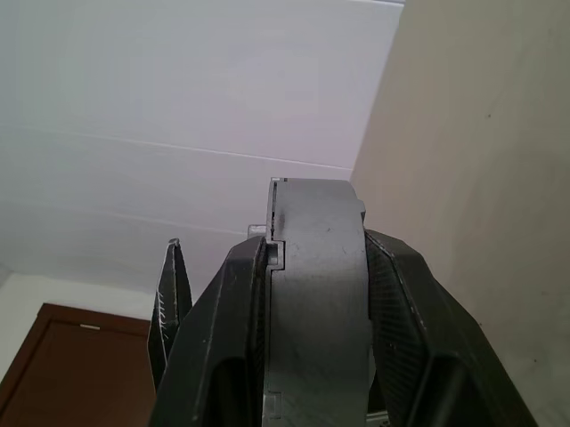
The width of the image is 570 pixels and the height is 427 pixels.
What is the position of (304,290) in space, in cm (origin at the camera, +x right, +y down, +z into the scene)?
(0.5, 1.8, 8.4)

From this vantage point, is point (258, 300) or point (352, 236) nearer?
point (258, 300)

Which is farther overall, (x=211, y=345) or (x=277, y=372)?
(x=277, y=372)

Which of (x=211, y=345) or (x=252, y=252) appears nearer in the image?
(x=211, y=345)

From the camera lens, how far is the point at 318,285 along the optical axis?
8.4 centimetres

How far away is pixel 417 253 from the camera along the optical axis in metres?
0.076

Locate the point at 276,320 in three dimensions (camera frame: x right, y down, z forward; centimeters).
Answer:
(-0.1, 2.5, 8.3)

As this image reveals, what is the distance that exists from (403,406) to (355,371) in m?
0.018

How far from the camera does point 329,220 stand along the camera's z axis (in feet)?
0.310

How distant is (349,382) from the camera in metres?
0.083

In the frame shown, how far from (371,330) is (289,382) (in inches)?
0.90

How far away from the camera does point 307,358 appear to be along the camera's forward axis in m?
0.083

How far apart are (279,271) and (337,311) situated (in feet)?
0.055

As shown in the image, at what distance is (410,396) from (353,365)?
21mm

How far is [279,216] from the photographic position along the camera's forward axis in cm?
9.6

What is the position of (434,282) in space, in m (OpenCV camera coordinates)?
(0.030, 0.014, 0.069)

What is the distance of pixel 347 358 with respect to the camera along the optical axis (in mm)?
83

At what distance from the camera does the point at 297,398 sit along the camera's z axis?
0.275ft

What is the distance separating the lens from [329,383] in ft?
0.273
